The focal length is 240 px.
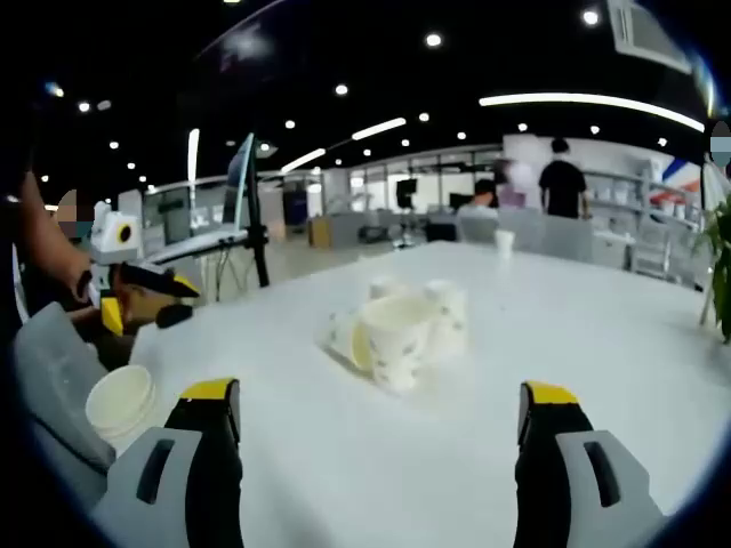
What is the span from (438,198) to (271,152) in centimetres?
418.9

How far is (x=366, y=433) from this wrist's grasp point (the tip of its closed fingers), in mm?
98

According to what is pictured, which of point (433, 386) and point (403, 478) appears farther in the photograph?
point (433, 386)

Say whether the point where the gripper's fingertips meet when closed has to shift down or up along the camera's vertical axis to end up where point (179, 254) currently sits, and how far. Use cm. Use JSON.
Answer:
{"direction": "up", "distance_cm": 10.9}

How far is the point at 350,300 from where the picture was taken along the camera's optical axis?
0.480 m

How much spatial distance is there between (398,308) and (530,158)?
510.1 centimetres

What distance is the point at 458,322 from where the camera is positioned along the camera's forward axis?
10.92 inches

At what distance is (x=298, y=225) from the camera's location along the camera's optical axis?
5.831 metres

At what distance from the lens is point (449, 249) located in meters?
0.942

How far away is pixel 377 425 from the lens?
18.9 centimetres

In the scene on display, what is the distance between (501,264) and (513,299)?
0.300 m

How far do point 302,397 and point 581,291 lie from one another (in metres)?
0.611

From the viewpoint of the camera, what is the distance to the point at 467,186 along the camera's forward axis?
17.039ft

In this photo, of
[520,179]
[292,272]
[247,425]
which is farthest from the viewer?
[292,272]

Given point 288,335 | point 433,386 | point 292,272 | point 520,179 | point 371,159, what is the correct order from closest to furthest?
point 433,386 < point 288,335 < point 520,179 < point 292,272 < point 371,159

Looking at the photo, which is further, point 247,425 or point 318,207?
point 318,207

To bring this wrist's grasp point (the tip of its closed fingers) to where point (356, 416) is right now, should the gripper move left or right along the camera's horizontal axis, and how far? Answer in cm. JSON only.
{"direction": "left", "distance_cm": 3.0}

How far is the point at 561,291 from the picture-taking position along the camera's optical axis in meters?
0.443

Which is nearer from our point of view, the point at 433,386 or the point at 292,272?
the point at 433,386

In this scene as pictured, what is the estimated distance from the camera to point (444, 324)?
27.7cm

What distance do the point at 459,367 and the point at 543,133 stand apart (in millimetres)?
5230

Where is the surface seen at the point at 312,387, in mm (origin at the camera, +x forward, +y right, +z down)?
(241, -71, 121)

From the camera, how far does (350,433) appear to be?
0.592ft

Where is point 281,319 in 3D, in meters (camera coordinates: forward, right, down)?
(0.410, -0.172, 0.074)

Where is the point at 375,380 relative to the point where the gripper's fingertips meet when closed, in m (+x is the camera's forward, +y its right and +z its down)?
(0.122, -0.013, 0.058)

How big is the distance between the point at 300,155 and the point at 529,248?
593.7 cm

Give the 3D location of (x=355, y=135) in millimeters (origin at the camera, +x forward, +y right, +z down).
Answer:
(4387, -437, -2969)
